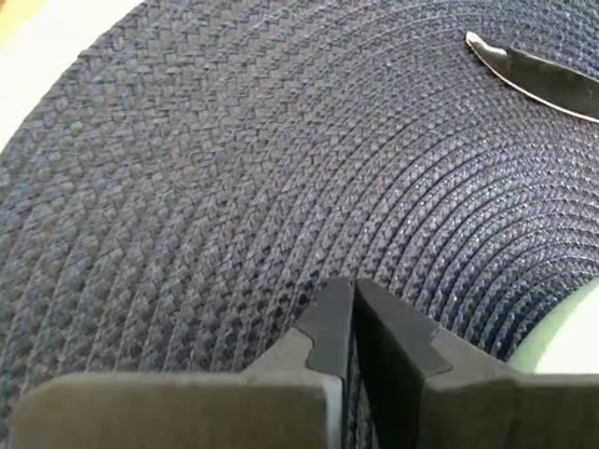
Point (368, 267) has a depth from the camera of 11.3 centimetres.
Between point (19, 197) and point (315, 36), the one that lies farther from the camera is point (315, 36).
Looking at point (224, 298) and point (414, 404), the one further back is point (224, 298).
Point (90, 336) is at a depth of 8.8 centimetres.
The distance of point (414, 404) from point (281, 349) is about 2.2 centimetres.
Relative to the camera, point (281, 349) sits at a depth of 6.5 centimetres.
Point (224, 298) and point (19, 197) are 4.9 centimetres apart.
